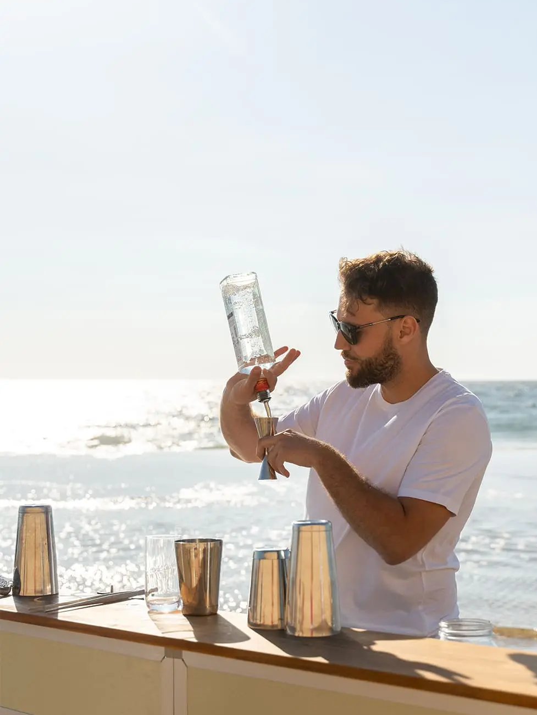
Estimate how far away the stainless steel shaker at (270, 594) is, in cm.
173.3
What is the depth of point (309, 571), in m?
1.658
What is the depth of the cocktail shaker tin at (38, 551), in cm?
216.6
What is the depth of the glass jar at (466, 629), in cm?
164.2
